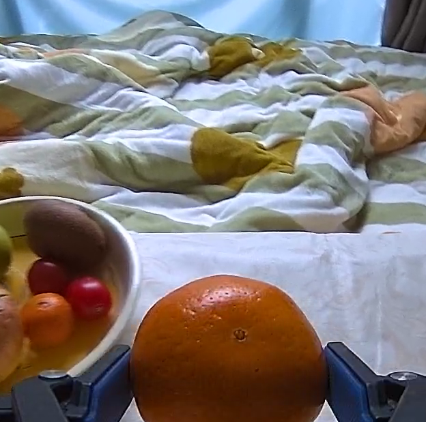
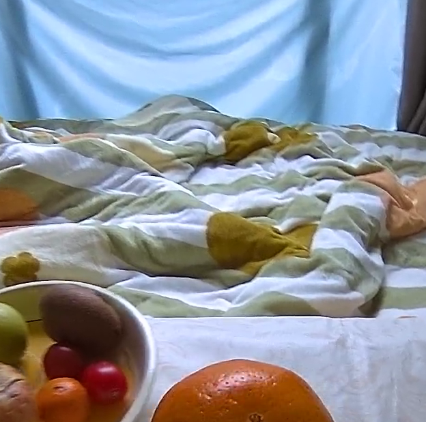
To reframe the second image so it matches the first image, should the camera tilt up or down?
down

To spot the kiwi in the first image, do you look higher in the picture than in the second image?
yes

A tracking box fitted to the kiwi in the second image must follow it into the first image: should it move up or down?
up

